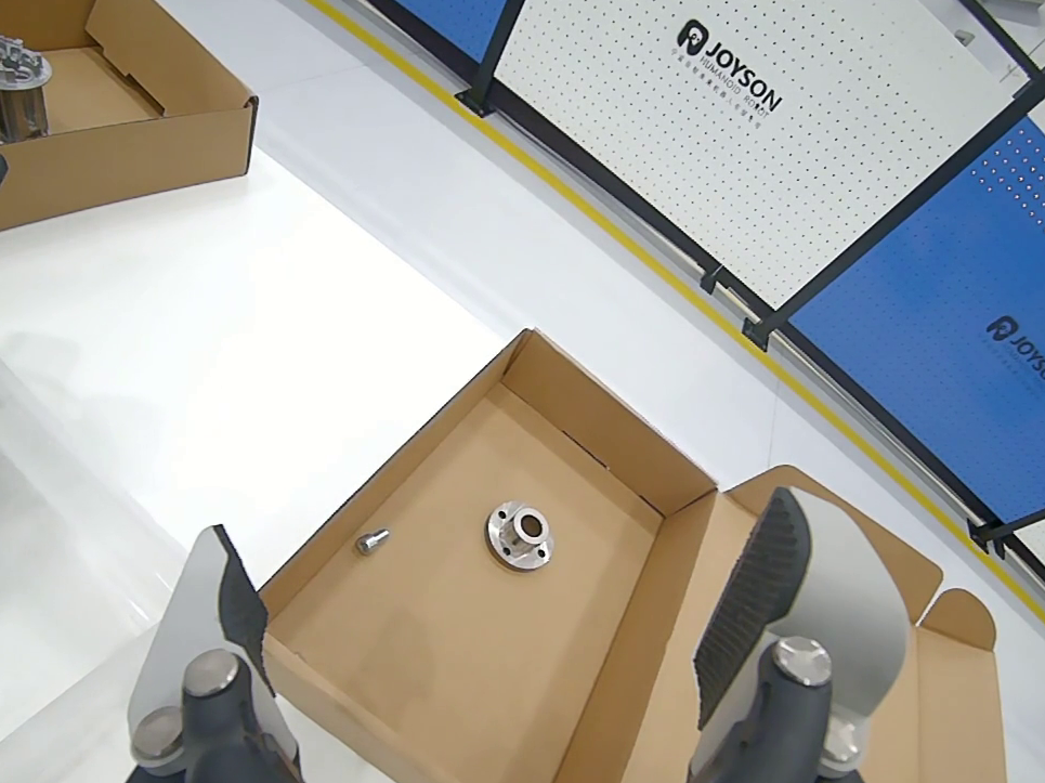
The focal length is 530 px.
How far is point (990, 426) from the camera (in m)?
1.67
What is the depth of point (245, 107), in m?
0.41
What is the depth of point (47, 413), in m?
0.29
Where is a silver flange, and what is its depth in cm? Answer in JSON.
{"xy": [518, 526], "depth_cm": 37.7}
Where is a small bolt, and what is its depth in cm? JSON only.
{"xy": [369, 544], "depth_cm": 33.3}
